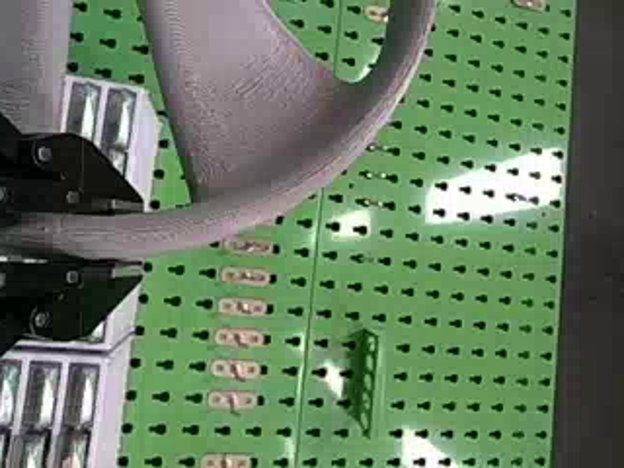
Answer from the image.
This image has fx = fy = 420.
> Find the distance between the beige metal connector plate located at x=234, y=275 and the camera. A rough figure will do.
The distance between the camera and the beige metal connector plate located at x=234, y=275 comes out to 676 mm.
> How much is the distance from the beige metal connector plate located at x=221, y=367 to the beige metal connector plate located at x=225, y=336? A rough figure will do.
The beige metal connector plate located at x=221, y=367 and the beige metal connector plate located at x=225, y=336 are 49 mm apart.
